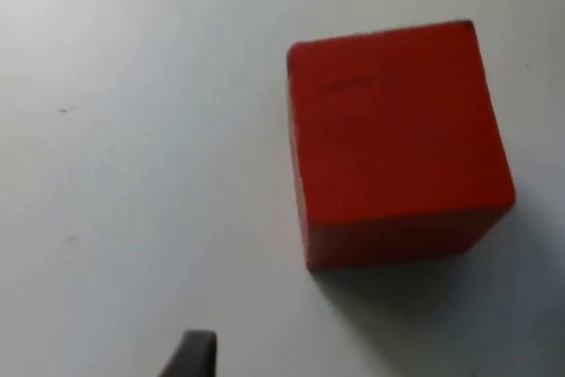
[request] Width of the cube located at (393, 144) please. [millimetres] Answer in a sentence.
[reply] The estimated width of the cube located at (393, 144) is 49 millimetres.
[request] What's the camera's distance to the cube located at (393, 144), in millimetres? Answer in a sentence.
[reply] The depth of the cube located at (393, 144) is 149 millimetres.
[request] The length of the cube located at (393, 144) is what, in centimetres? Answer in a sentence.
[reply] From one end to the other, the cube located at (393, 144) is roughly 6.8 centimetres.
